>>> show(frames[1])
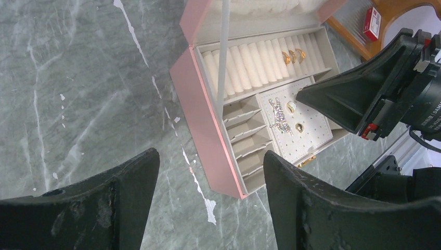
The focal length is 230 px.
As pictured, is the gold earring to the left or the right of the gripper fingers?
right

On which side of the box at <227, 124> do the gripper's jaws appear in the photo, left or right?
left

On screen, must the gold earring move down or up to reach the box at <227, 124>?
down

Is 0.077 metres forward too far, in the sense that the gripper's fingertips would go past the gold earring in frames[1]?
no

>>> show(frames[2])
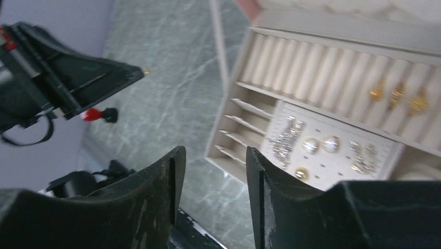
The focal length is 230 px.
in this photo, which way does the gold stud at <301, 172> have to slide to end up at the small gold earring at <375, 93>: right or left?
right

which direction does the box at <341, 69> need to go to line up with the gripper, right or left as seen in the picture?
left

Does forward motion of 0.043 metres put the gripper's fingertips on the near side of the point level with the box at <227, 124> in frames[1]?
yes

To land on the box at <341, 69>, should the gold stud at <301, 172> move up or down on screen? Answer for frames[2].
up

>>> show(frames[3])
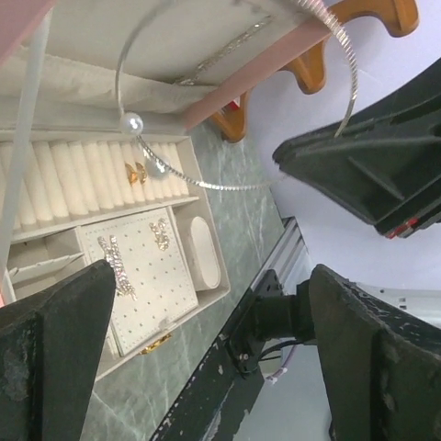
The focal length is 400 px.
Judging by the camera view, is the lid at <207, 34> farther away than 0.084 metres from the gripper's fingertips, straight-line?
yes

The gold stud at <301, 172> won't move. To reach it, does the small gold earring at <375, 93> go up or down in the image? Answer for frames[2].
down

